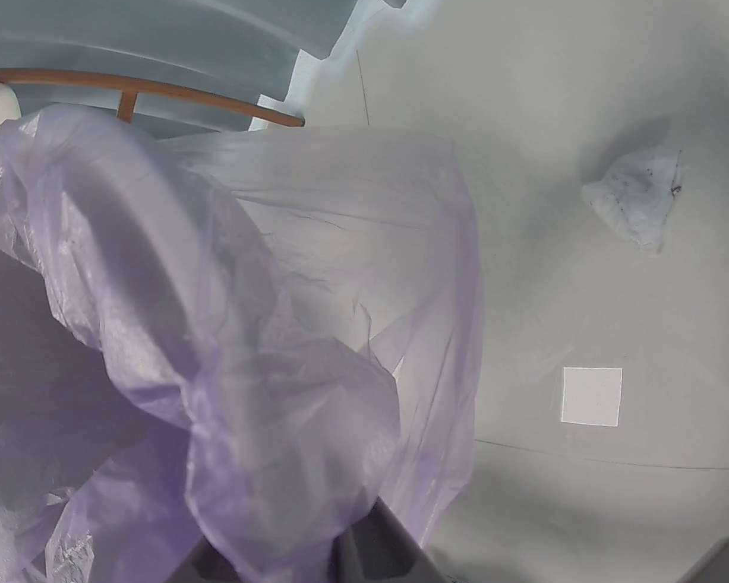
At what distance from the camera does the spot at 587,396 appear (cm)? Answer in a sentence.
The photo places the spot at 587,396 at a depth of 33.1 cm.
Could you figure out which of the spot at 539,278 and the spot at 366,54 is farther away? Answer in a sentence.
Of the spot at 539,278 and the spot at 366,54, the camera is farther from the spot at 366,54.
Is the spot at 483,254 more distant from the camera than 20 cm?
yes
